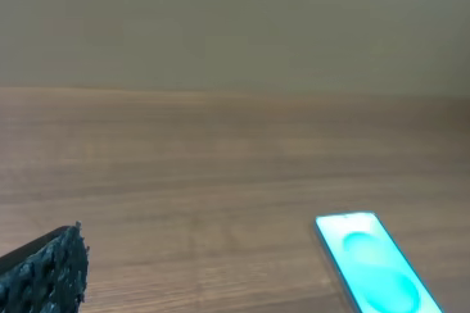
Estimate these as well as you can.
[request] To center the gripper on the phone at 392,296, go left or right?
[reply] right
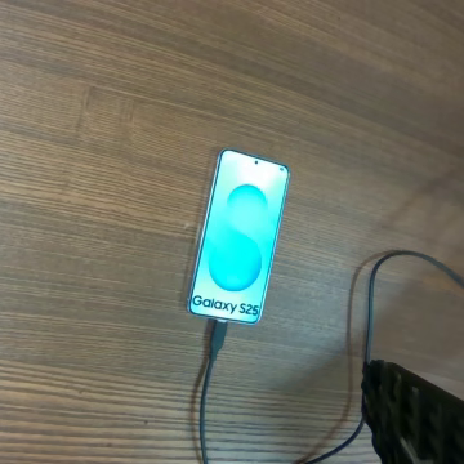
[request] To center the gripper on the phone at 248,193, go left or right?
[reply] right
